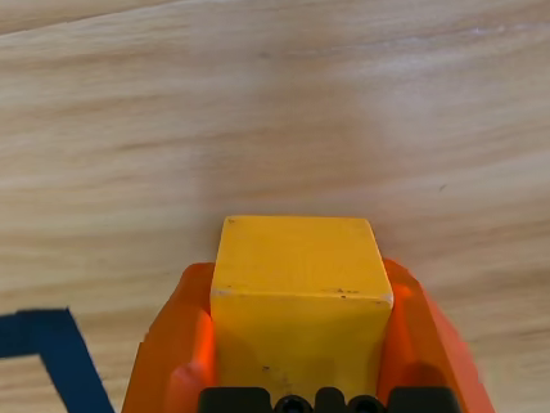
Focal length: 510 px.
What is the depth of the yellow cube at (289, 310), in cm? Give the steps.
Actual span ≈ 4.1 cm
Edge pixels: (211, 310), (392, 310)
Span in the image = 392 − 211 = 181 px
Depth = focal length × actual span / span in the image = 510 × 4.1 / 181 = 11.6 cm
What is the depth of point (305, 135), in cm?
14.2
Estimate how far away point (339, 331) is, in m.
0.118
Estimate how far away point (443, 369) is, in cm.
9.7
